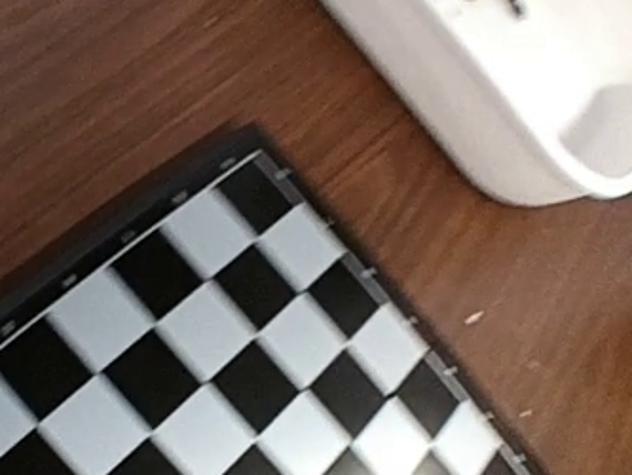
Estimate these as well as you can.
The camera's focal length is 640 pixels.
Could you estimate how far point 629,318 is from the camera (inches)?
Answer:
16.7 inches
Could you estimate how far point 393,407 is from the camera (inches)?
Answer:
11.3 inches
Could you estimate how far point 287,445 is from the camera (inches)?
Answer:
10.1 inches
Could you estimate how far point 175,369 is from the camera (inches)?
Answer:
9.8 inches
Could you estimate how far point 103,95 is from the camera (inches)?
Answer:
11.8 inches
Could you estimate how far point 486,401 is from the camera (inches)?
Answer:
12.4 inches
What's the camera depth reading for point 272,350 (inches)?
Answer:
10.7 inches
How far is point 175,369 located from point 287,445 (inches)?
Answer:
2.2 inches
